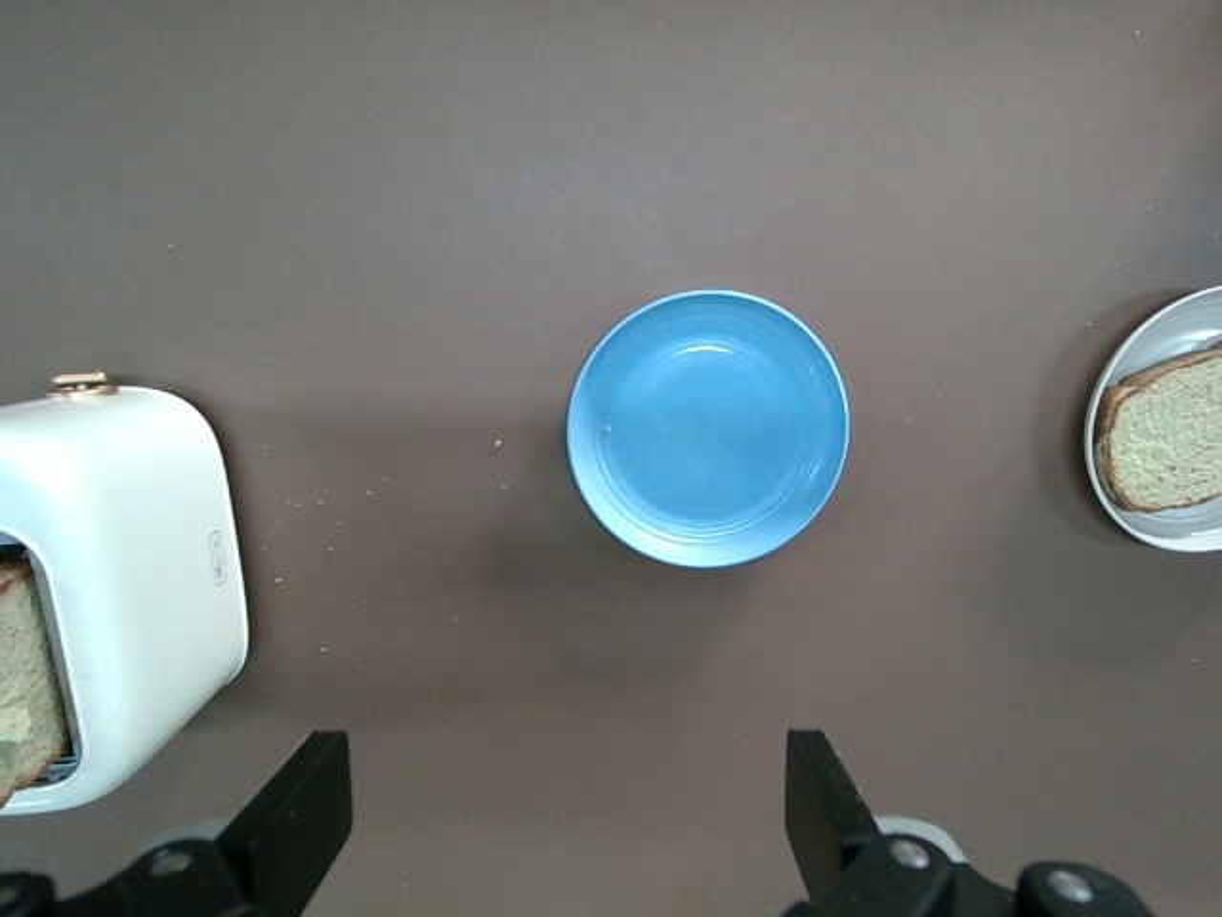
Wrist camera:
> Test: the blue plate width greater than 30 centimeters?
no
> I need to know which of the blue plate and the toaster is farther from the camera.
blue plate
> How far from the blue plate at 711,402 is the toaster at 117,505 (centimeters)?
37.2
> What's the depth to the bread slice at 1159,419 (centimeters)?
52.9
